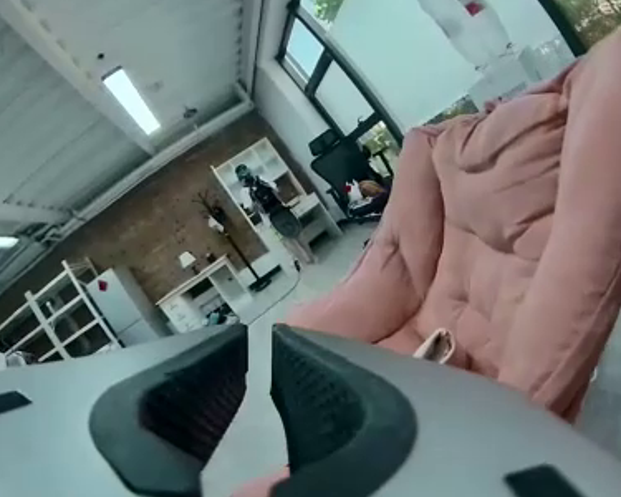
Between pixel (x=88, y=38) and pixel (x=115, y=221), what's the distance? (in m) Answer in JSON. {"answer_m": 3.529}
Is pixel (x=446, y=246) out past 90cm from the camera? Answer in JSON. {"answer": false}
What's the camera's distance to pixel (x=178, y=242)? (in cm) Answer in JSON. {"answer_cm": 432.6}
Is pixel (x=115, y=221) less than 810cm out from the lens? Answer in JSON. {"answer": true}
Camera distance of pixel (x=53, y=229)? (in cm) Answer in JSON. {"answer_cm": 326.3}
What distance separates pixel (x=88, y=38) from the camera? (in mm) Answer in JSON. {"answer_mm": 1270}
